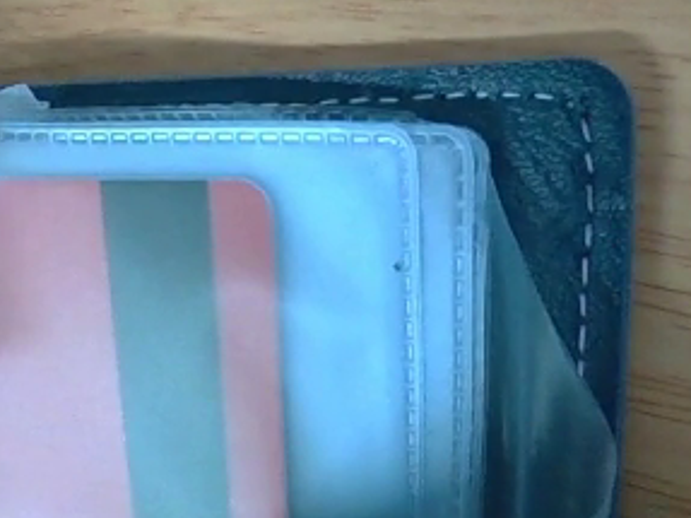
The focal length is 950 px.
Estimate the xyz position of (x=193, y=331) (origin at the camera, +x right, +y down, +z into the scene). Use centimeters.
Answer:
(-1.4, 0.7, 8.7)

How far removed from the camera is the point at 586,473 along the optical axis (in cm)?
8.2

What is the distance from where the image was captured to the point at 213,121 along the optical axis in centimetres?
8.4

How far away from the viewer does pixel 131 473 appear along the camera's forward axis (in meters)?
0.091

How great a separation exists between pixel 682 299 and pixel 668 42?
21 millimetres

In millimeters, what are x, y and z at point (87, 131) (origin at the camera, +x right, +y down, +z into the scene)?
(-24, -12, 89)

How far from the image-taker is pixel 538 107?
7.9 centimetres

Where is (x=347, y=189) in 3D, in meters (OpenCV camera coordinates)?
(0.000, -0.006, 0.080)

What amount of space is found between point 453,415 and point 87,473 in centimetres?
3.8

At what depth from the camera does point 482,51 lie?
0.084m

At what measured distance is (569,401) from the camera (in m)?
0.082

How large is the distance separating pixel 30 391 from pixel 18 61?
39 mm

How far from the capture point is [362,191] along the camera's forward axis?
8.0 centimetres

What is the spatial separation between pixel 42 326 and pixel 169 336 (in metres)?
0.014

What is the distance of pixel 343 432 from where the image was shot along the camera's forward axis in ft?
0.276

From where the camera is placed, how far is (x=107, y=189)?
8.7cm

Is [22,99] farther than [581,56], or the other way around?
[22,99]

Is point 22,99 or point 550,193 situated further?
point 22,99

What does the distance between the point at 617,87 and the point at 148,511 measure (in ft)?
0.191
